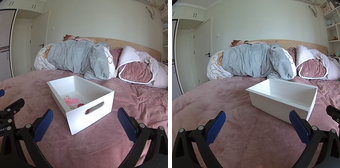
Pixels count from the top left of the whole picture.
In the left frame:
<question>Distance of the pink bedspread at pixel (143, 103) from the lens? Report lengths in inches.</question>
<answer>approx. 16.9 in</answer>
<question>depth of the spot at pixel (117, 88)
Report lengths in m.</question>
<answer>approx. 0.507 m</answer>
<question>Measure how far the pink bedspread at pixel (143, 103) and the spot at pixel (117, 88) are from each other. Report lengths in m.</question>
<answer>approx. 0.234 m</answer>
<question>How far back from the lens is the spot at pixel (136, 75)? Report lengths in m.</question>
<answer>approx. 0.670 m</answer>
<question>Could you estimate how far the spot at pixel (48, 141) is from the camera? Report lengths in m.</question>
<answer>approx. 0.174 m</answer>
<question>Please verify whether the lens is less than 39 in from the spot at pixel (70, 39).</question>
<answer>no</answer>
